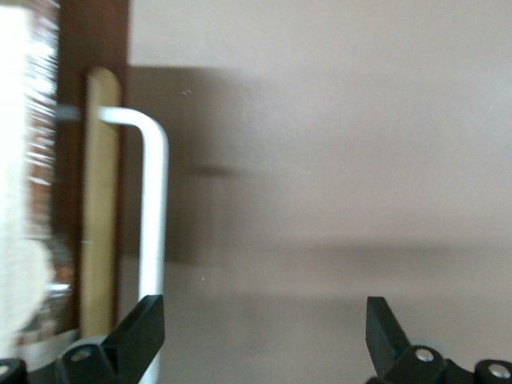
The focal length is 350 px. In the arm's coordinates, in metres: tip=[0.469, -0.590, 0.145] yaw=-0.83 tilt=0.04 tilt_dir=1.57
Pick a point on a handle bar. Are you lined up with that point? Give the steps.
Handle bar: at (153, 215)
Spot straight below the gripper: (281, 230)
Gap right in the image ≈ -0.063 m
Gap up in the image ≈ 0.039 m
Image right, in the arm's axes = (cos(yaw), sin(yaw)) = (cos(-0.83), sin(-0.83)) = (0.675, -0.738)
Image up, in the arm's axes = (-sin(yaw), cos(yaw)) = (0.738, 0.675)
Move = gap right × image right + gap up × image up = -0.063 × (0.675, -0.738) + 0.039 × (0.738, 0.675) = (-0.014, 0.073) m
Goal = tip + move = (0.469, -0.590) + (-0.014, 0.073) = (0.455, -0.517) m
Length of the move = √((-0.014)² + 0.073²) = 0.074 m
Lined up (within 0.02 m)? 0.074 ≥ 0.02, so no
